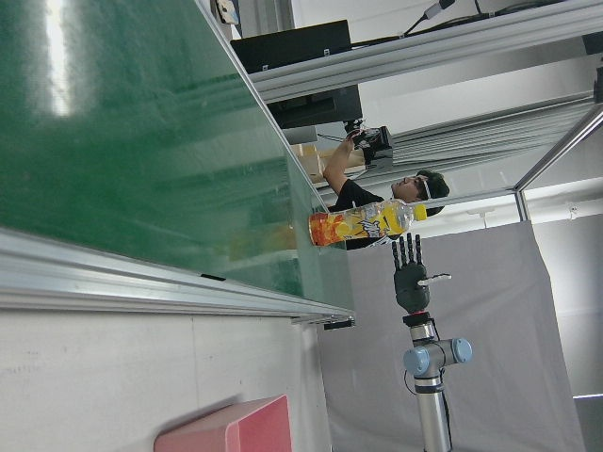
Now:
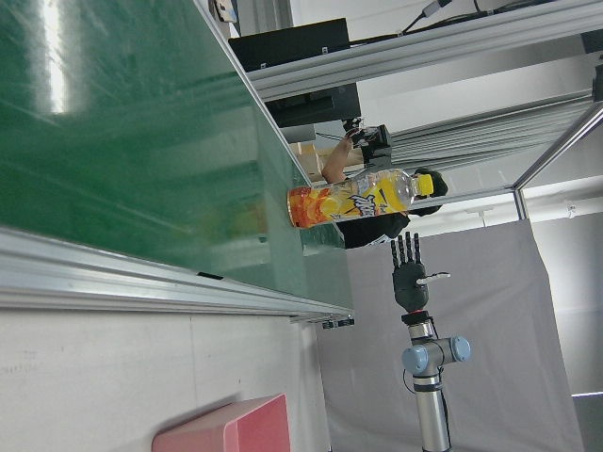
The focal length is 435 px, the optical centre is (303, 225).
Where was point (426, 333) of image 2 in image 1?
[427, 335]
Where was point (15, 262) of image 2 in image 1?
[22, 264]
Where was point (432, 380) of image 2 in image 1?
[434, 382]
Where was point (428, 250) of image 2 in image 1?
[429, 251]
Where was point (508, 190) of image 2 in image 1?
[509, 192]
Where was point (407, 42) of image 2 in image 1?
[409, 44]
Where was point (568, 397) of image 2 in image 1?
[570, 399]
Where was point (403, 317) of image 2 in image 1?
[404, 319]
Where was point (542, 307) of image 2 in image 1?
[543, 309]
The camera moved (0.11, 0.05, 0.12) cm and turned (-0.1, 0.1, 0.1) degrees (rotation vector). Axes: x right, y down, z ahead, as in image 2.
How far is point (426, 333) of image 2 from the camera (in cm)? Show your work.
Match in image 1: (427, 335)
Lens distortion: small
Without the rotation = (427, 335) rotated by (0.1, -0.1, -0.1) degrees = (426, 334)
Parallax in y = 334 - 333 = 1 px, too small to triangulate
Estimated depth: about 141.3 cm
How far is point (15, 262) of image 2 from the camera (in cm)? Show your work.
Match in image 1: (22, 264)
Lens distortion: small
Without the rotation = (22, 264) rotated by (0.1, -0.1, -0.1) degrees = (21, 264)
Parallax in x = 21 - 15 = 6 px, too small to triangulate
Estimated depth: about 15.3 cm
